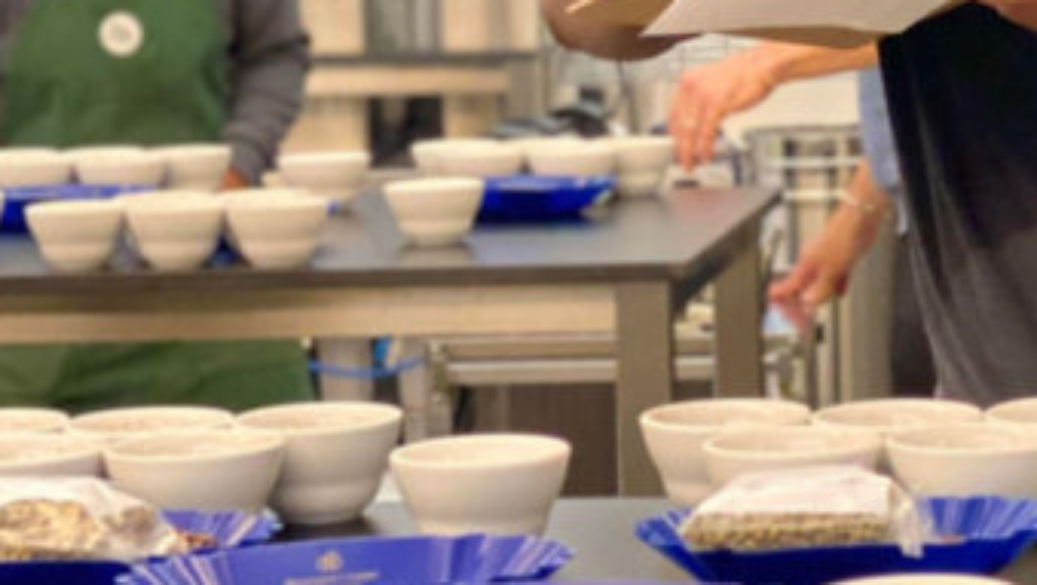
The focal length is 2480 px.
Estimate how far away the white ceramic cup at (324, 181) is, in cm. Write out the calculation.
Edge pixels: (277, 167), (370, 164)
Real size ~ 13.0 cm
Apparent size = sqrt((370 - 277)**2 + (167 - 164)**2) = 93 px
Depth = focal length * real size / apparent size = 2480 * 13.0 / 93 = 346.7 cm
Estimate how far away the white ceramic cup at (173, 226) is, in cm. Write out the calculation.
Edge pixels: (125, 226), (222, 226)
Real size ~ 11.3 cm
Apparent size = 222 - 125 = 97 px
Depth = focal length * real size / apparent size = 2480 * 11.3 / 97 = 288.9 cm
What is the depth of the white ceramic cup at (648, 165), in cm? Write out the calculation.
Edge pixels: (643, 134), (643, 195)
Real size ~ 8.6 cm
Apparent size = 195 - 134 = 61 px
Depth = focal length * real size / apparent size = 2480 * 8.6 / 61 = 349.6 cm
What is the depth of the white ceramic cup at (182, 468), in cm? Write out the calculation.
Edge pixels: (103, 464), (282, 468)
Real size ~ 10.3 cm
Apparent size = sqrt((282 - 103)**2 + (468 - 464)**2) = 179 px
Depth = focal length * real size / apparent size = 2480 * 10.3 / 179 = 142.7 cm
